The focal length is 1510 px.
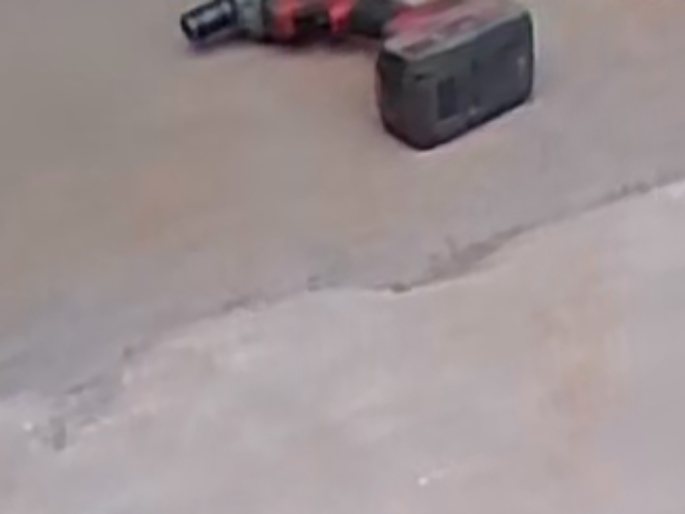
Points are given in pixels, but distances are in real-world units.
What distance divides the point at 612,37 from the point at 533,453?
40.3 cm

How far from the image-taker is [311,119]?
115.4cm

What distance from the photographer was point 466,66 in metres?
1.070

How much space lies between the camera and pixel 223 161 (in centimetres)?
111.9

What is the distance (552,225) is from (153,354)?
286 millimetres

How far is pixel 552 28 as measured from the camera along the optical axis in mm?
1160

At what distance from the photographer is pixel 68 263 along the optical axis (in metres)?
0.977

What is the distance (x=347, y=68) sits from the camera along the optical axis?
3.823ft

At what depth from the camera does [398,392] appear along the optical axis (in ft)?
3.020

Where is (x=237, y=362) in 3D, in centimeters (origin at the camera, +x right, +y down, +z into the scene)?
(-6.5, 6.6, 94.0)

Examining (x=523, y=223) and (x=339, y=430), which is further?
(x=523, y=223)

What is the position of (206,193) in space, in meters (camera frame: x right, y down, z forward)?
(-0.097, -0.045, 1.081)

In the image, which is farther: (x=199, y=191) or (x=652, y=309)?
(x=199, y=191)

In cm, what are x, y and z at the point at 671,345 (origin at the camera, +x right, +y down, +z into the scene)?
(20.6, 5.6, 95.0)

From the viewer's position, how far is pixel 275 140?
114.5cm

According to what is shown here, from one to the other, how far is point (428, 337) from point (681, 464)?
0.176m

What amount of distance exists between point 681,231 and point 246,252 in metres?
0.293

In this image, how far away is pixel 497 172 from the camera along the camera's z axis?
1070mm

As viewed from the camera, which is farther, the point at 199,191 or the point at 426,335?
the point at 199,191

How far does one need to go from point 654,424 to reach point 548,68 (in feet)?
1.092

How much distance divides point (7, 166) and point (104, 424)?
29.2 centimetres
